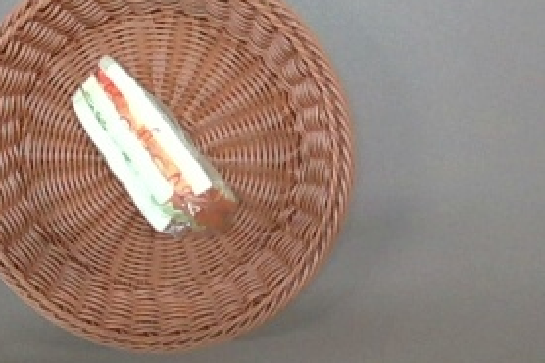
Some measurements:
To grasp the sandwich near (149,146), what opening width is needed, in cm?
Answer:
5.4
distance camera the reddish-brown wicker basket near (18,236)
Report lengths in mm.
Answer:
593
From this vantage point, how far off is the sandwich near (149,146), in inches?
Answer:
20.2
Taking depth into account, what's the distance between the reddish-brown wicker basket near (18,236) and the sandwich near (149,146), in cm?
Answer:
15.0
